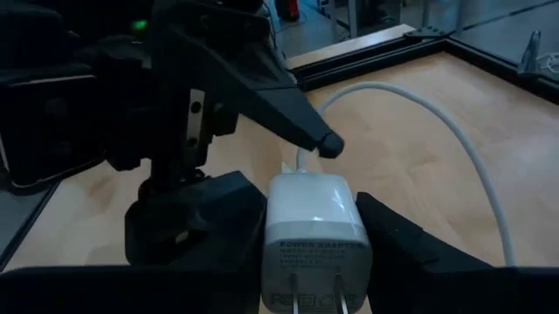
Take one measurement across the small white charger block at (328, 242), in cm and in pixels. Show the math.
Actual span ≈ 2.7 cm
Endpoints: (265, 242), (369, 242)
Span in the image = 369 - 265 = 104 px
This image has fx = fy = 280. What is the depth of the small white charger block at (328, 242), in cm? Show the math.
Depth = focal length × actual span / span in the image = 280 × 2.7 / 104 = 7.3 cm
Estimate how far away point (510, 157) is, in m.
0.30
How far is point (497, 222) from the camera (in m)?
0.24
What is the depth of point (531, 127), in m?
0.33
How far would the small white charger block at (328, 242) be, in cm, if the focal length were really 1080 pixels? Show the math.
Depth = focal length × actual span / span in the image = 1080 × 2.7 / 104 = 28.0 cm
